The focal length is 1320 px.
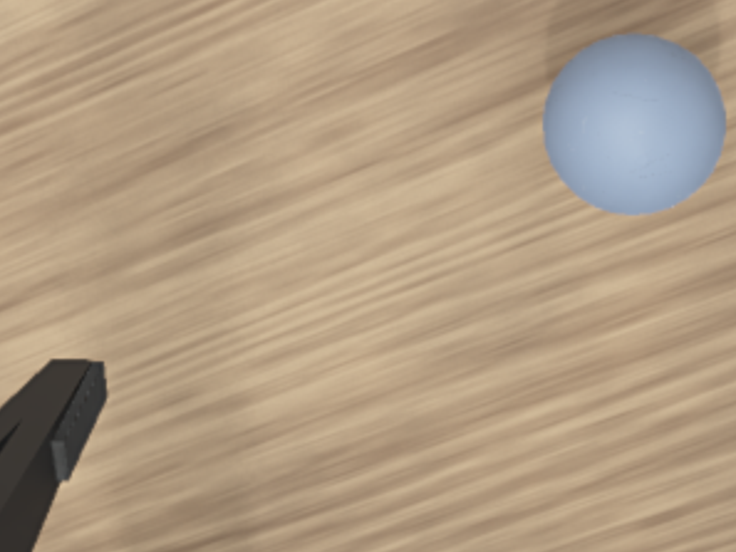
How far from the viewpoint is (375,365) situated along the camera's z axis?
1.608ft

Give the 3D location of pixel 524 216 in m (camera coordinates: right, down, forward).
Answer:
(0.054, -0.021, 0.456)

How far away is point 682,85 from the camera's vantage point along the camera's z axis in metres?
0.38

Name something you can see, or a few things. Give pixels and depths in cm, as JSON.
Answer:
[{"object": "ball", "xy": [633, 125], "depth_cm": 37.9}]

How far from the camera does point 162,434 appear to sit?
51.4 centimetres

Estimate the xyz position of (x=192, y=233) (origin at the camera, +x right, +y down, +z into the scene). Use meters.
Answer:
(-0.062, -0.015, 0.472)

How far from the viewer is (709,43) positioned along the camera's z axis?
42.1 cm

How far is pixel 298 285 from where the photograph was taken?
18.81 inches

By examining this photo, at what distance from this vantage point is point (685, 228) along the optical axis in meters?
0.45

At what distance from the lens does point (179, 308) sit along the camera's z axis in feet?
1.60

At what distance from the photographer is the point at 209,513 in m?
0.53
